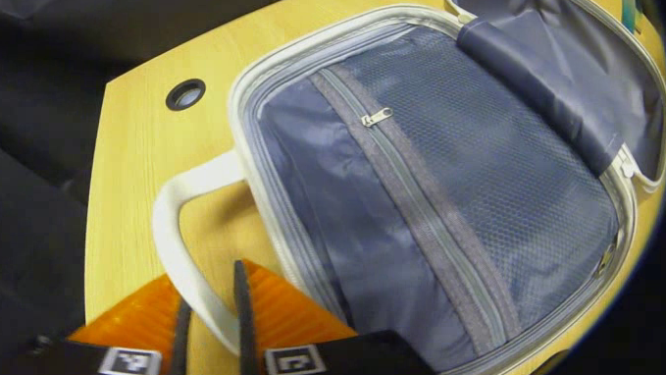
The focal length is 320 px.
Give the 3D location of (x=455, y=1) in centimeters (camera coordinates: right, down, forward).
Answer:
(14.5, -19.2, 24.7)

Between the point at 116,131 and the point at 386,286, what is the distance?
31.7 centimetres

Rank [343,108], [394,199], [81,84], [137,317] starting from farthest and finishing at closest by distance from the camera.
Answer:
[81,84] > [343,108] > [394,199] > [137,317]

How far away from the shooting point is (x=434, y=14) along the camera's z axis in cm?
22.2

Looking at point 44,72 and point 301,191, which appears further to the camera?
point 44,72

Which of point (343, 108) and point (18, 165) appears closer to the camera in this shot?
point (343, 108)

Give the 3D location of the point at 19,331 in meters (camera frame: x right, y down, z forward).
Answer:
(-0.463, 0.328, 0.268)

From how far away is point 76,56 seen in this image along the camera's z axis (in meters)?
0.28

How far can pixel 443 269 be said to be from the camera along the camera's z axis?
0.16m

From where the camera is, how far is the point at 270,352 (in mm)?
78

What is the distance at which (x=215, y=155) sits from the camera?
0.24 meters

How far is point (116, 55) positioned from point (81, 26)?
0.07m

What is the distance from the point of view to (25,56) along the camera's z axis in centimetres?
22.8

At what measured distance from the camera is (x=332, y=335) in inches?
3.80

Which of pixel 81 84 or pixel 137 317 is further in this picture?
pixel 81 84

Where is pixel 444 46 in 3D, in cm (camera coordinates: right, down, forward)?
(10.5, -12.3, 22.8)

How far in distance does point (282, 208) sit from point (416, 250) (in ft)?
0.26

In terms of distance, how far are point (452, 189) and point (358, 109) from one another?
0.290 ft

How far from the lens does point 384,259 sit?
16.6 centimetres

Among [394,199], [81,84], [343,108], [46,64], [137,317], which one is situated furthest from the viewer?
[81,84]

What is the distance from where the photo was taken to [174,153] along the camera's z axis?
245 mm

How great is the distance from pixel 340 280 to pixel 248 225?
76 millimetres

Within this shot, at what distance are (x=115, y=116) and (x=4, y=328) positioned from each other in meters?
0.46
